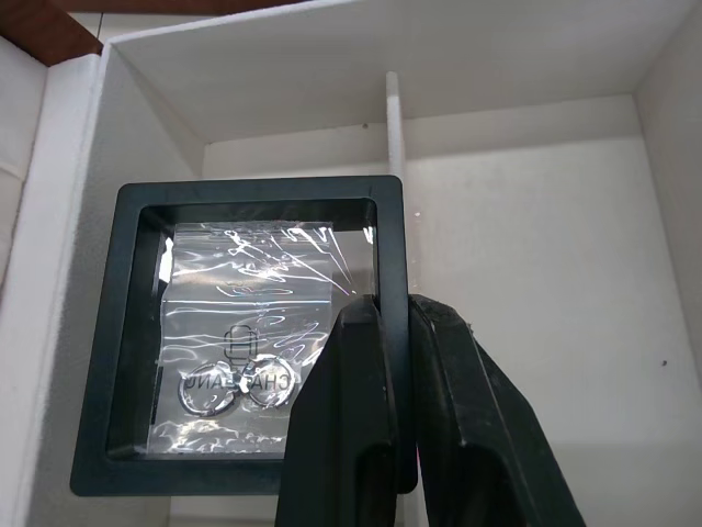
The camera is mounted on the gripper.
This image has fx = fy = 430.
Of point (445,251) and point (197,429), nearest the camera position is point (197,429).
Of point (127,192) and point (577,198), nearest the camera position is point (127,192).
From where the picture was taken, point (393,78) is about 12.9 cm away.
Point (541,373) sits 12.3 cm from the camera.
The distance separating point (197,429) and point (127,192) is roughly 5.9 cm.
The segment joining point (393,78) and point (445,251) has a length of 5.5 cm.
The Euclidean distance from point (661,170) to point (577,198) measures 2.5 cm.
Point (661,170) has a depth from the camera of 13.0 cm.
